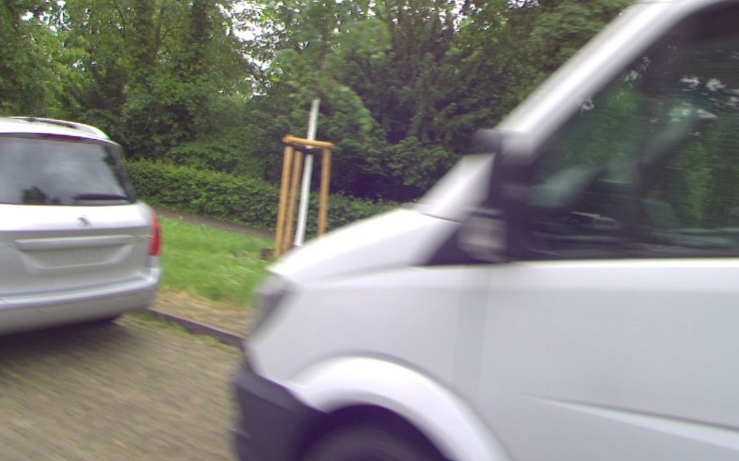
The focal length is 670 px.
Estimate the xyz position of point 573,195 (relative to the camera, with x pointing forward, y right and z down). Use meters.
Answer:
(1.80, 0.55, -0.09)

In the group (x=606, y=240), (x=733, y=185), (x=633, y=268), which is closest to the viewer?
(x=733, y=185)

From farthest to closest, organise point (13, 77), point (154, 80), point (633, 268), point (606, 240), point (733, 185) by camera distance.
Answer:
point (154, 80) > point (13, 77) > point (606, 240) > point (633, 268) > point (733, 185)

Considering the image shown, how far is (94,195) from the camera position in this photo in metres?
4.46

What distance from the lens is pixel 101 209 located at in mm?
4507

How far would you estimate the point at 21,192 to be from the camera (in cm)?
409

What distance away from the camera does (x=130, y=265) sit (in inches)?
189

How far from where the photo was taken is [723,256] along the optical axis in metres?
1.59

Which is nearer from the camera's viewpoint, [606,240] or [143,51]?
[606,240]

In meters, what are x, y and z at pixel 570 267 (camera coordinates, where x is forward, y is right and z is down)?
(1.79, 0.54, 0.09)

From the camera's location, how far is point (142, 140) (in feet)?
80.7

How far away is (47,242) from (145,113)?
21.8m

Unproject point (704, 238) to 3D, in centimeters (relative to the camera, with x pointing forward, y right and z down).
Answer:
(162, 82, 2)

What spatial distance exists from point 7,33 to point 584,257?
57.9 ft

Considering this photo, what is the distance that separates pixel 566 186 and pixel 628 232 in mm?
228

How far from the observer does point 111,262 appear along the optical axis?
15.1ft

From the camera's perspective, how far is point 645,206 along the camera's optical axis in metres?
1.69

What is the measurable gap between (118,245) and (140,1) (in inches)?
863

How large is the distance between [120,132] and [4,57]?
7.28 metres

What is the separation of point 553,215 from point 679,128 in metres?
0.39

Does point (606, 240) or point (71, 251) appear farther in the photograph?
point (71, 251)

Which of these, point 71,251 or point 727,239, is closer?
point 727,239

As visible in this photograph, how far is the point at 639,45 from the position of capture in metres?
1.77
